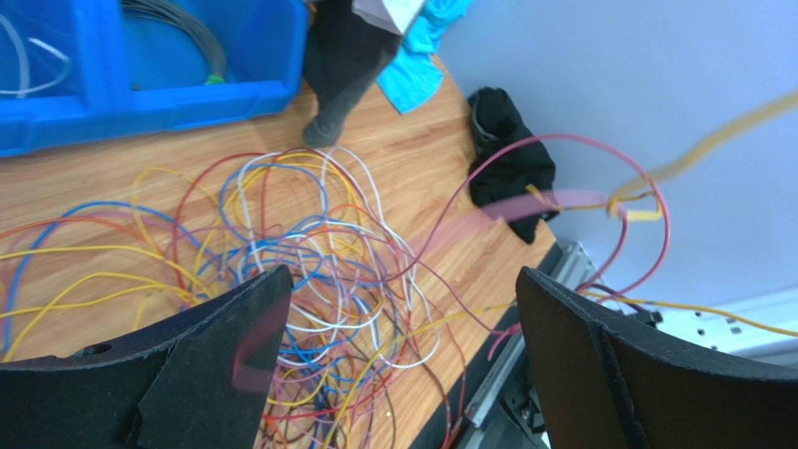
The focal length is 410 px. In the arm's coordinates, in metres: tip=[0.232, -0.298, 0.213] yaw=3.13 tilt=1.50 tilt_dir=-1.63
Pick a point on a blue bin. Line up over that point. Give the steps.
Blue bin: at (67, 116)
Where the gripper would land: (226, 385)
Error right in the picture ~ -0.143 m
Error up in the picture ~ 0.115 m
Picture right, in the arm's axes = (cos(yaw), sin(yaw)) = (cos(3.13), sin(3.13)) = (-1.000, 0.012)
Picture up, in the arm's axes = (-sin(yaw), cos(yaw)) = (-0.012, -1.000)
Move = error right * picture right + error up * picture up = -0.143 * (-1.000, 0.012) + 0.115 * (-0.012, -1.000) = (0.142, -0.117) m
Goal = tip + move = (0.232, -0.298) + (0.142, -0.117) = (0.374, -0.415) m
Length of the move = sqrt(0.142**2 + (-0.117)**2) = 0.184 m
Lined up already (within 0.02 m)? 0.184 >= 0.02, so no
